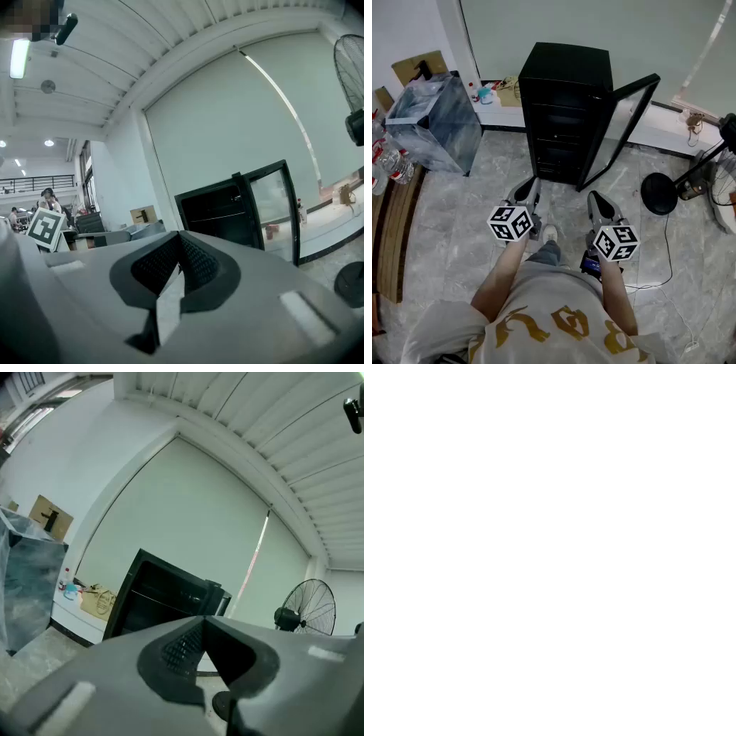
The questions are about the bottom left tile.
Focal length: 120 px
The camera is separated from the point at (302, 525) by 1411 mm.
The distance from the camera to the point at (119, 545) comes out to 1007 mm.
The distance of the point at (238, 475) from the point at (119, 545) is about 1686 mm.
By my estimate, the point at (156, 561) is 456 mm from the camera.
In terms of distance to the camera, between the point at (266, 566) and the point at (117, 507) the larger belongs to the point at (266, 566).
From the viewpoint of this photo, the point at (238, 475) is 1324 mm away.
